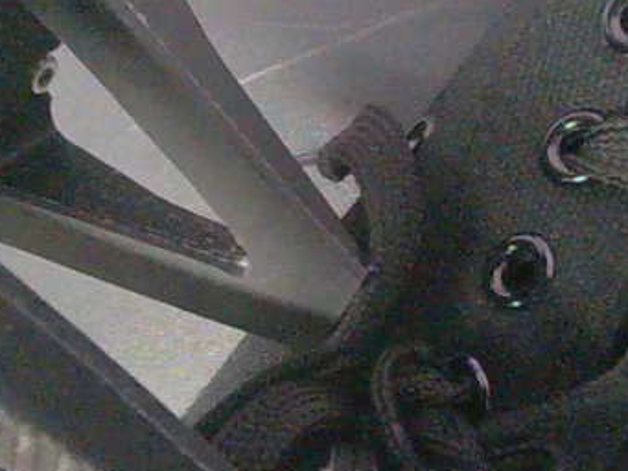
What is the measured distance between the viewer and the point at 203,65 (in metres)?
0.082

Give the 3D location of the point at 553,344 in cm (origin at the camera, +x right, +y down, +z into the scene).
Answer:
(2.6, 1.2, 7.7)

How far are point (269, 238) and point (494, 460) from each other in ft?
0.117

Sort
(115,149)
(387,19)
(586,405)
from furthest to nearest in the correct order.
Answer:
(115,149)
(387,19)
(586,405)

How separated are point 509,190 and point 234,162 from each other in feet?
0.108

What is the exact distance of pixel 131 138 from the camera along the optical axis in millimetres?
205

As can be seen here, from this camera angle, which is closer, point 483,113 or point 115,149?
point 483,113

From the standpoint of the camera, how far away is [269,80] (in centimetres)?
17.5

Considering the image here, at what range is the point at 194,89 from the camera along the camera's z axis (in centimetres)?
8.0

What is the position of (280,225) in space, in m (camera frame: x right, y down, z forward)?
(-0.004, -0.001, 0.086)

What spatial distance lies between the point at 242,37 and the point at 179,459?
13.8cm

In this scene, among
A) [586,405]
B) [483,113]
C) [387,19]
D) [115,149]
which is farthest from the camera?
[115,149]

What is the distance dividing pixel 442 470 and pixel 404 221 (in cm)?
3.2

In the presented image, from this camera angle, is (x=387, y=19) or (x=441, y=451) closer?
(x=441, y=451)

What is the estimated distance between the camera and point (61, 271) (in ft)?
0.727

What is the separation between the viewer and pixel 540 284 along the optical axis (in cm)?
8.0

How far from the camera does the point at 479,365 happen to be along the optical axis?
83 millimetres

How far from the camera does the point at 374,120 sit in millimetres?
97

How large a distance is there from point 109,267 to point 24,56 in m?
0.032

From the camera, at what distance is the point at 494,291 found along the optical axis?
8.4 centimetres

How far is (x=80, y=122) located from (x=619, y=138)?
0.180 m

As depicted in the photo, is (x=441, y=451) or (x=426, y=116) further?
(x=426, y=116)

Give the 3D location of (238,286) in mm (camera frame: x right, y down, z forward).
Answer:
(-10, 6, 94)
